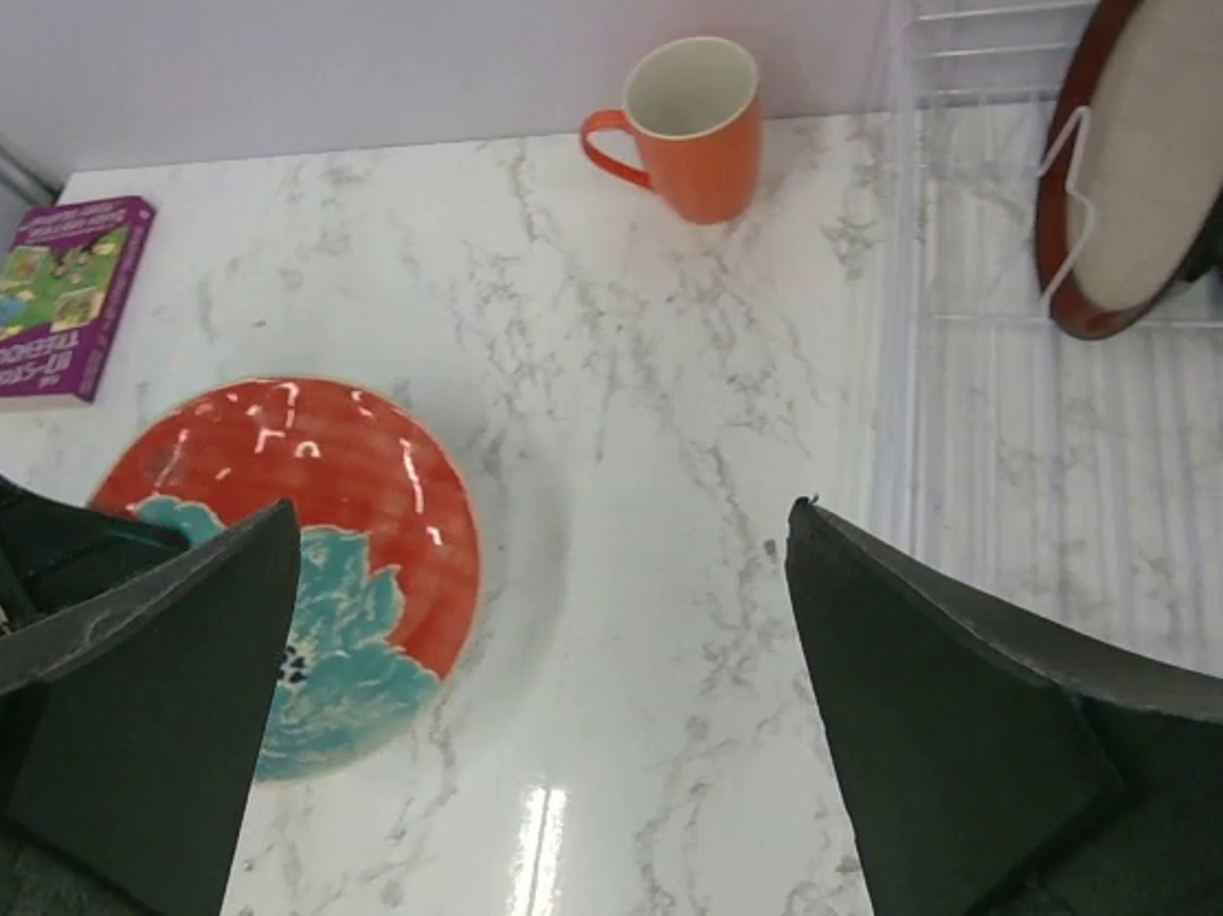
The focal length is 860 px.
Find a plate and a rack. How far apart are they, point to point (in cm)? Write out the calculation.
Plate: at (391, 561), depth ≈ 47.6 cm
Rack: at (1074, 477), depth ≈ 46.0 cm
Gap in the image plane ≈ 37.4 cm
Depth gap = 47.6 - 46.0 = 1.6 cm
Total distance = √(gap in the image plane² + depth gap²) = √(37.4² + 1.6²) = 37.4 cm
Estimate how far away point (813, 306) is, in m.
0.548
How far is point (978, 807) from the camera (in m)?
0.084
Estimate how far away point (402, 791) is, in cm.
49.5
